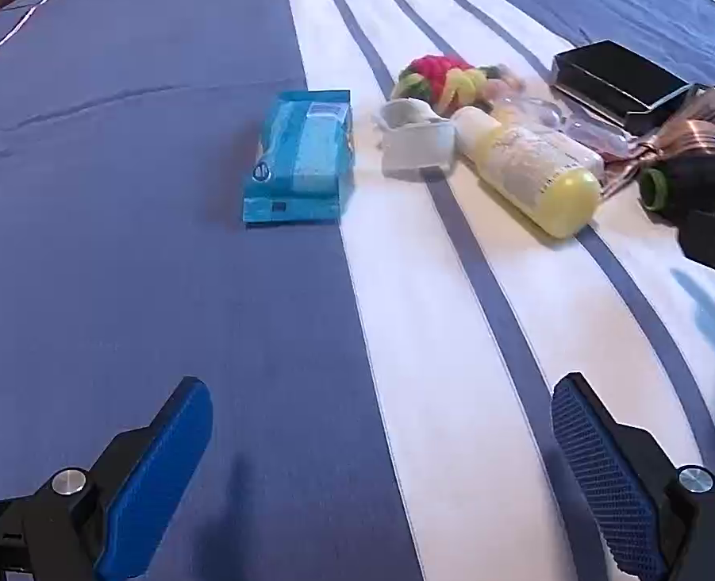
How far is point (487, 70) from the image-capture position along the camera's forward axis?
0.25 m

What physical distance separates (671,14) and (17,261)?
2.117ft

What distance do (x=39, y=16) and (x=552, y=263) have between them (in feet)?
2.30

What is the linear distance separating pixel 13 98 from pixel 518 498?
0.44 m

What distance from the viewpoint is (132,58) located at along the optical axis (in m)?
0.33

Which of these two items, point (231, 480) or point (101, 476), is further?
point (231, 480)

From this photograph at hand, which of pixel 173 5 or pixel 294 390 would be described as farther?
pixel 173 5

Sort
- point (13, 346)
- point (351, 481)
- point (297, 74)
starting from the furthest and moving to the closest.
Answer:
point (297, 74) → point (13, 346) → point (351, 481)

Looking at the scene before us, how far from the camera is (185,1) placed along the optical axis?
42.8 centimetres

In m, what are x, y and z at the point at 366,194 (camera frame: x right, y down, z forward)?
(0.004, -0.041, 0.210)

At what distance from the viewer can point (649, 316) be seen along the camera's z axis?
0.511 ft

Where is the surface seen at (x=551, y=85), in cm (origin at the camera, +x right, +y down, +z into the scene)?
(12.0, -12.6, 26.7)

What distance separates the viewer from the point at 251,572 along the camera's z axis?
11.9cm

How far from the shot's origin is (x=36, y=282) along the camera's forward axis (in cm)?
18.5

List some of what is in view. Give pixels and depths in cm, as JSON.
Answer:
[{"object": "bed", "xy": [67, 248], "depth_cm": 19.8}]

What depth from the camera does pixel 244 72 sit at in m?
0.30

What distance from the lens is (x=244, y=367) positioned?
0.519ft

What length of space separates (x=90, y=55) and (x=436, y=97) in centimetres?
31.8
